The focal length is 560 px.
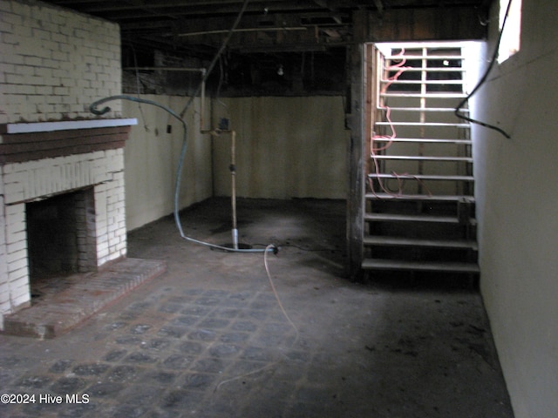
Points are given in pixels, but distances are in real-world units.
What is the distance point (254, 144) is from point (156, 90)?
2.64m

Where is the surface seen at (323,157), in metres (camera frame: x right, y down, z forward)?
(0.83, -0.95, 10.38)

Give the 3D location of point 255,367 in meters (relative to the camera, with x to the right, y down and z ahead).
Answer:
(-0.16, 1.12, 3.96)

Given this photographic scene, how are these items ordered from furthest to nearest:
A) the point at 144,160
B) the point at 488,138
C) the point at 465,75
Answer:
the point at 144,160 > the point at 465,75 > the point at 488,138

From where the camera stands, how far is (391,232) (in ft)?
21.9

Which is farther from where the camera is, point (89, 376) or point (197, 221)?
point (197, 221)

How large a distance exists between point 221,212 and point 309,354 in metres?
5.53

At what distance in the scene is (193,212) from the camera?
375 inches

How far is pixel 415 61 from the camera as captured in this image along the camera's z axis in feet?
27.5

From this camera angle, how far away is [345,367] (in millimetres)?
3977

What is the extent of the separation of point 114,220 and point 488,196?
149 inches

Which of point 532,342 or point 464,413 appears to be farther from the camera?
point 464,413

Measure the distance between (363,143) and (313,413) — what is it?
3.09 meters

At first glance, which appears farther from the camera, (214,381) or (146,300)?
(146,300)

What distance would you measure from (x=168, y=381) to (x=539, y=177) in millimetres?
2589

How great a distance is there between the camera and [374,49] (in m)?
6.48

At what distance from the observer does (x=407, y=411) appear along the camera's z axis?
3.39 meters

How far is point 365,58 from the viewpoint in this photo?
579 cm

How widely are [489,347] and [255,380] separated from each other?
1837 millimetres

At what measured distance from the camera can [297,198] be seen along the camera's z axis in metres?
10.6

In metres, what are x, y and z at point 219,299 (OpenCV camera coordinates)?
(-0.57, 0.86, 5.37)

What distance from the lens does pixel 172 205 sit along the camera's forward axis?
9.34 m

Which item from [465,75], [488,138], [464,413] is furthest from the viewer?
[465,75]
